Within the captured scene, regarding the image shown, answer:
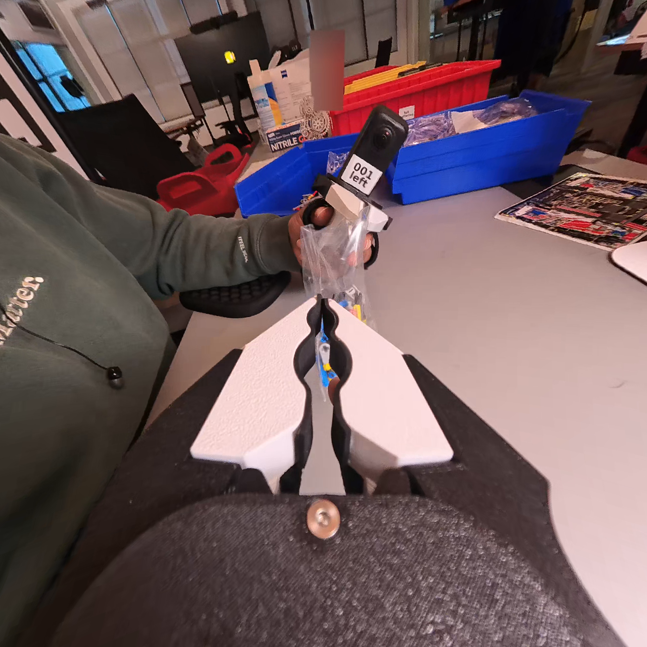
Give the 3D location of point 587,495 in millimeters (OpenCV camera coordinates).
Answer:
(169, 110, 176)

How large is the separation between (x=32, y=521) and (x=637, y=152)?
246.4 centimetres

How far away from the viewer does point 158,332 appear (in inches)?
14.20

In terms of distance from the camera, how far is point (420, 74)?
33.50 inches

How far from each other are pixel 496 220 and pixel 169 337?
516mm

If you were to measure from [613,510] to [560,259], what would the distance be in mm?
279

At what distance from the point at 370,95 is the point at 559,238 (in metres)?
0.783

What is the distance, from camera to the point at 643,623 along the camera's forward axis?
137 millimetres

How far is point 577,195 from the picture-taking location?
1.406ft

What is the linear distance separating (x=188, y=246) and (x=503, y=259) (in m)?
0.437

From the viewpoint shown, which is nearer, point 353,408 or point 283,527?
point 283,527

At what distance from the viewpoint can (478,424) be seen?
7.1 centimetres

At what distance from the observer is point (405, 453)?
64mm

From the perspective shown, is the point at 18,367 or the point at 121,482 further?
the point at 18,367

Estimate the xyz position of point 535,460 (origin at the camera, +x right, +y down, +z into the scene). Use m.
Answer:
(0.151, 0.098, 0.195)

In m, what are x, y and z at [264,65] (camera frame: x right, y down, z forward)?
(-1.030, -4.510, 4.899)

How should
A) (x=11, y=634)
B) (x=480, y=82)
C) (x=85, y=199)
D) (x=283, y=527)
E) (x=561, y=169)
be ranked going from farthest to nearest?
(x=480, y=82) > (x=561, y=169) > (x=85, y=199) > (x=11, y=634) > (x=283, y=527)

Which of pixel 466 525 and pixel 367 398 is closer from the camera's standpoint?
pixel 466 525

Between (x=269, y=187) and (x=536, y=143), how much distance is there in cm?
49.1

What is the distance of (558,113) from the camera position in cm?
42.1

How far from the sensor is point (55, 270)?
270 millimetres

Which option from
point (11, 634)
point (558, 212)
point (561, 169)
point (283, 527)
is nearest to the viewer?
point (283, 527)

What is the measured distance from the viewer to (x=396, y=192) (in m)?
0.520
